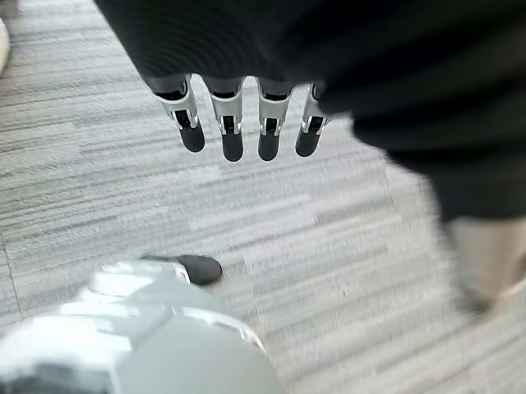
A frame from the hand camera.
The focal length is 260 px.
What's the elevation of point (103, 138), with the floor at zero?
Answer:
Measured up from the floor, point (103, 138) is at 0.0 centimeters.
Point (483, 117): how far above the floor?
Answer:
Measured up from the floor, point (483, 117) is at 56.4 centimeters.
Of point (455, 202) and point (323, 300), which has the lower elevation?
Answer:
Of point (455, 202) and point (323, 300), point (323, 300) is lower.
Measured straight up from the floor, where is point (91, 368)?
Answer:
Measured up from the floor, point (91, 368) is at 38.8 centimeters.
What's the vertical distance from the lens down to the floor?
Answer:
The camera is 60.6 centimeters above the floor.
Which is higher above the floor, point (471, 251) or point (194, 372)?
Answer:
Of point (471, 251) and point (194, 372), point (471, 251) is higher.
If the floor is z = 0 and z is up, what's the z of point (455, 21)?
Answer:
Measured up from the floor, point (455, 21) is at 57.3 centimeters.
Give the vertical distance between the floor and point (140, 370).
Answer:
Relative to the floor, the height of point (140, 370) is 40.0 centimeters.
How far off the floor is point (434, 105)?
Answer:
Point (434, 105) is 55.9 centimeters above the floor.
